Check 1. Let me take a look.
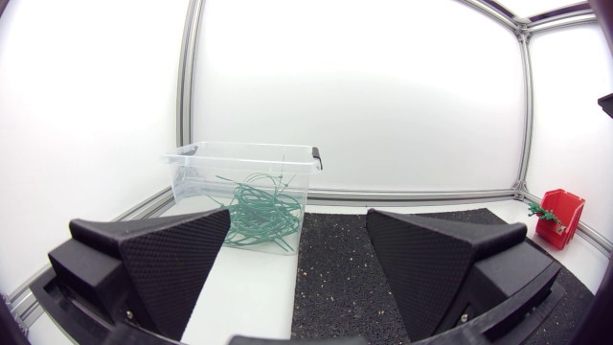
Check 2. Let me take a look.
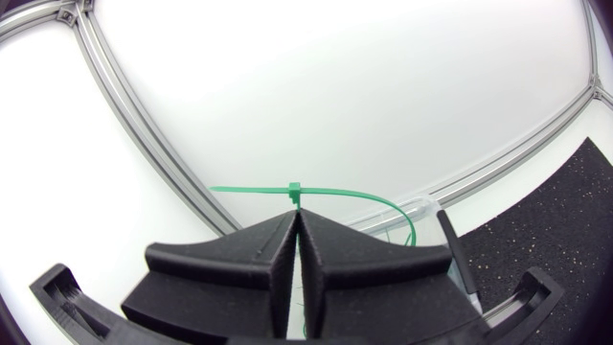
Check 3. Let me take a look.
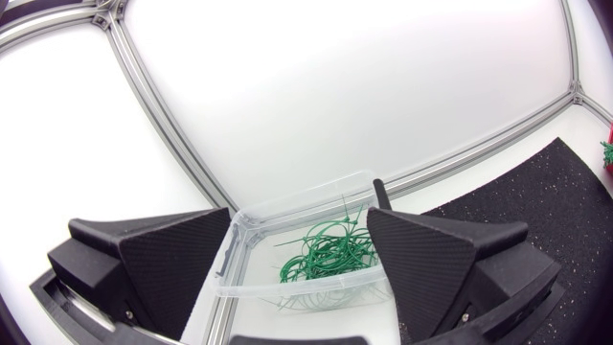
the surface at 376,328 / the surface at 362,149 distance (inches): 14.6
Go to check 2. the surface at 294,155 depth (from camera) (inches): 14.7
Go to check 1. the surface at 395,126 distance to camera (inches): 23.4
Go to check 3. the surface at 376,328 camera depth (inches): 10.0
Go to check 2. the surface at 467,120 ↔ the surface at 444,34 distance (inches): 6.5
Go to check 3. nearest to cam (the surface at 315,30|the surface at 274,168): surface at 315,30
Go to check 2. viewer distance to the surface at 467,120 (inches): 12.2
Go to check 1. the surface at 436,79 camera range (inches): 21.9
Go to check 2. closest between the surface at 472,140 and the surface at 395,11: surface at 395,11
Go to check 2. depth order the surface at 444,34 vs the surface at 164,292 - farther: surface at 444,34
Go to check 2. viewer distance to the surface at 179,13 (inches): 9.6
